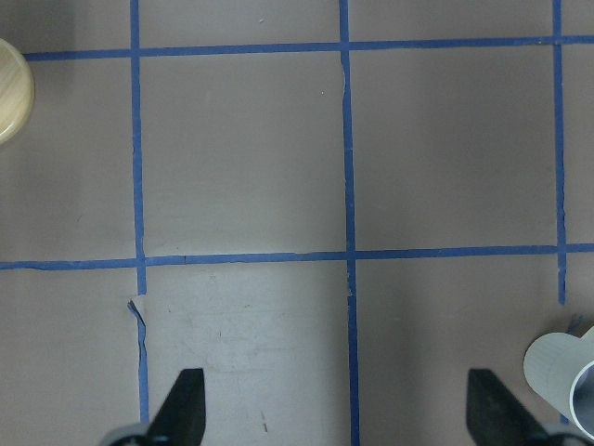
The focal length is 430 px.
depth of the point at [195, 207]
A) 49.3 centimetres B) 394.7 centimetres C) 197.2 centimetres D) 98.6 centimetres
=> A
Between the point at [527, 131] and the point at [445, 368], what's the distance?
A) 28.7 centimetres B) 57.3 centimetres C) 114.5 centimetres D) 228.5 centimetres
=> A
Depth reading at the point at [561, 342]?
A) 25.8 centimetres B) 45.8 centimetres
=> B
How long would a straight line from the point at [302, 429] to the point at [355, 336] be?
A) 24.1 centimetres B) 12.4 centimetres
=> B
